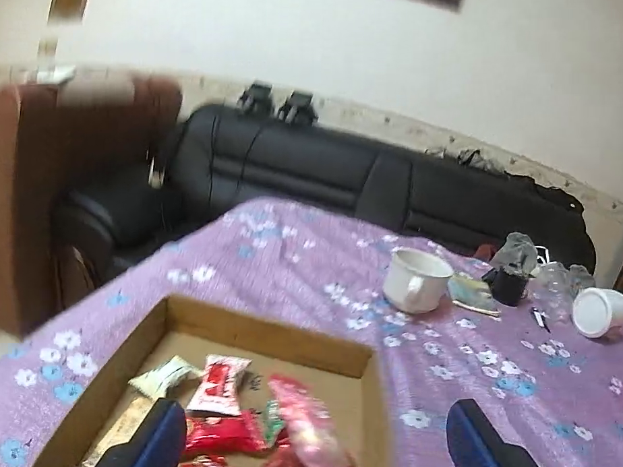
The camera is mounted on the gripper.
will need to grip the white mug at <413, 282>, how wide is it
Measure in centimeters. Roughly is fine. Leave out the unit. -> 8
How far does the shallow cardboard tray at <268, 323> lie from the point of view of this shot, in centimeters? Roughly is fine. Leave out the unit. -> 37
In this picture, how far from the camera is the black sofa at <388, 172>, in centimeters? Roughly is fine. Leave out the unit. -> 152
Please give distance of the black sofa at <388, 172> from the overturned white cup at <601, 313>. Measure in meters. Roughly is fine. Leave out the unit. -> 1.08
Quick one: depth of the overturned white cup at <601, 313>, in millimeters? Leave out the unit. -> 573
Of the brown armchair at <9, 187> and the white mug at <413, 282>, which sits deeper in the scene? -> brown armchair
